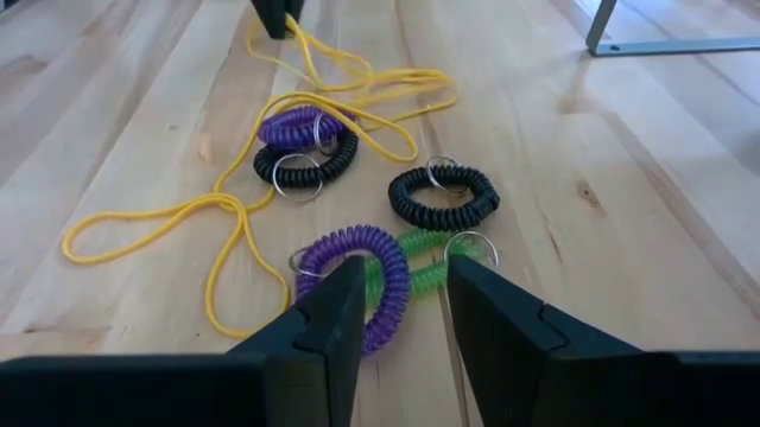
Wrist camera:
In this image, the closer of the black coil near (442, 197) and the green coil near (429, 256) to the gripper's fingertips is the green coil.
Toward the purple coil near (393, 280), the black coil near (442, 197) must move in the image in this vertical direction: down.
